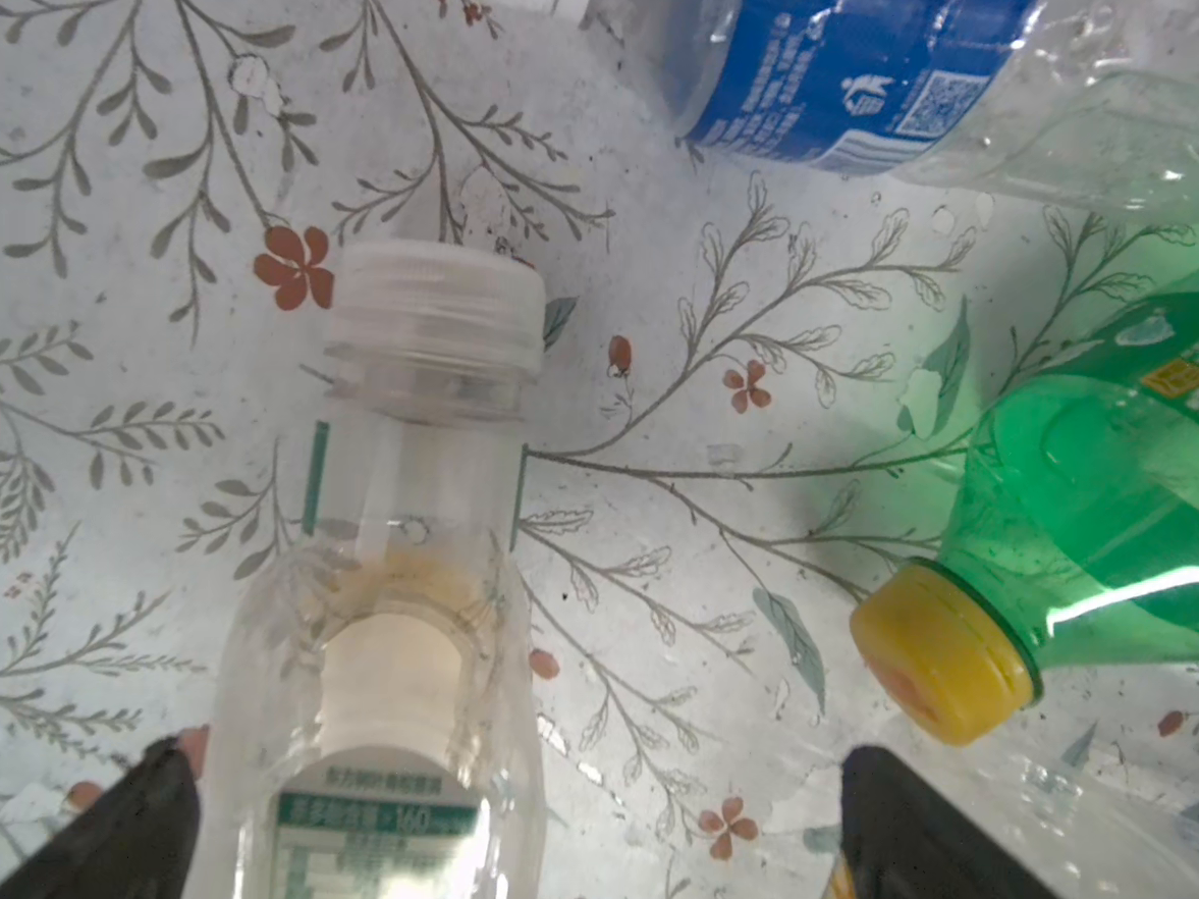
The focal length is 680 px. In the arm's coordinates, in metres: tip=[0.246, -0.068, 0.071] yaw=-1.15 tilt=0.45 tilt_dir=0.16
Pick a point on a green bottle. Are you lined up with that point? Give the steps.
Green bottle: pixel (1191, 475)
Where the gripper would land: (504, 620)
Gap right in the picture ≈ 0.119 m
Gap up in the picture ≈ 0.036 m
Picture right, in the arm's axes = (cos(yaw), sin(yaw)) = (cos(-1.15), sin(-1.15)) = (0.408, -0.913)
Picture up, in the arm's axes = (-sin(yaw), cos(yaw)) = (0.913, 0.408)
Move = gap right × picture right + gap up × picture up = 0.119 × (0.408, -0.913) + 0.036 × (0.913, 0.408) = (0.081, -0.094) m
New position = tip + move = (0.246, -0.068) + (0.081, -0.094) = (0.327, -0.162) m
Distance to move = √(0.081² + (-0.094)²) = 0.124 m
Lined up (within 0.02 m)? 0.124 ≥ 0.02, so no
